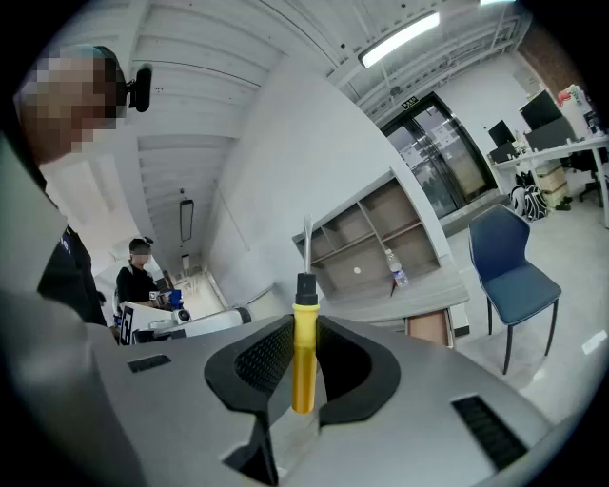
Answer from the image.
The camera is separated from the screwdriver at pixel <303, 353> by 0.10 m.
The screwdriver at pixel <303, 353> and the spot at pixel <434, 278> sit about 0.77 m from each other.
Relative to the camera, the spot at pixel <433, 204> sits at a depth of 2.19 m.
The spot at pixel <434, 278> sits 0.54 m from the camera.
The distance between the camera and the spot at pixel <385, 307> comes out to 0.60 m.
